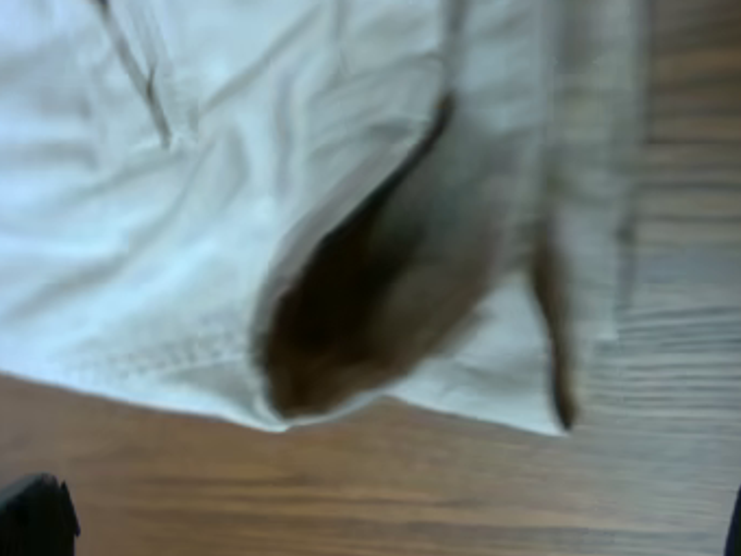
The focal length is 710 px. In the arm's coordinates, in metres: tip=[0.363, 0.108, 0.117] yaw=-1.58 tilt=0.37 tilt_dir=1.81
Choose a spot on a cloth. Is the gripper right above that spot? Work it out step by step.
Cloth: at (212, 103)
Spot straight below the gripper: (565, 170)
Gap right in the picture ≈ -0.114 m
Gap up in the picture ≈ 0.006 m
Picture right, in the arm's axes = (cos(yaw), sin(yaw)) = (cos(-1.58), sin(-1.58)) = (-0.009, -1.000)
Picture up, in the arm's axes = (-sin(yaw), cos(yaw)) = (1.000, -0.009)
Move = gap right × picture right + gap up × picture up = -0.114 × (-0.009, -1.000) + 0.006 × (1.000, -0.009) = (0.007, 0.114) m
Goal = tip + move = (0.363, 0.108) + (0.007, 0.114) = (0.370, 0.222) m
Distance to move = √(0.007² + 0.114²) = 0.114 m
Lined up (within 0.02 m)? 0.114 ≥ 0.02, so no
